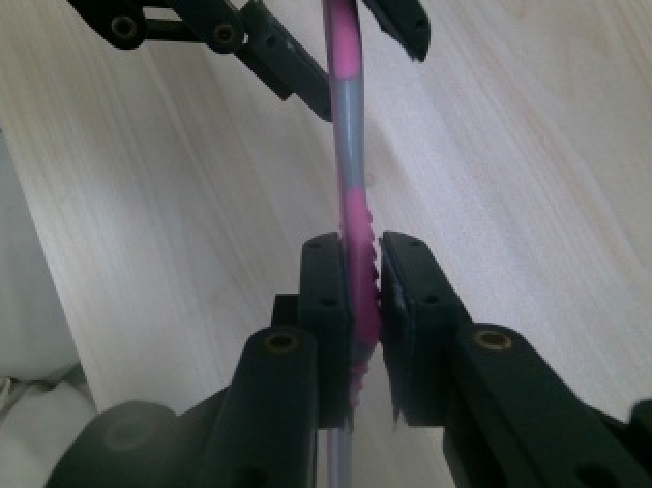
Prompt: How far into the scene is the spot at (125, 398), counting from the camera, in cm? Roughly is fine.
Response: 20 cm

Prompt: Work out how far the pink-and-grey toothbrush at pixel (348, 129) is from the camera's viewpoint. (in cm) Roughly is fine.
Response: 9 cm

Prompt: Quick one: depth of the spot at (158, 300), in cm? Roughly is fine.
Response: 20 cm

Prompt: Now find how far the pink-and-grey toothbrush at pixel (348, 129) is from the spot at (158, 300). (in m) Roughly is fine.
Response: 0.14 m

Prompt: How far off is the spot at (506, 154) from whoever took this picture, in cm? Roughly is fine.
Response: 18 cm

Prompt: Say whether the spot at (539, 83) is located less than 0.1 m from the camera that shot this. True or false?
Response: False

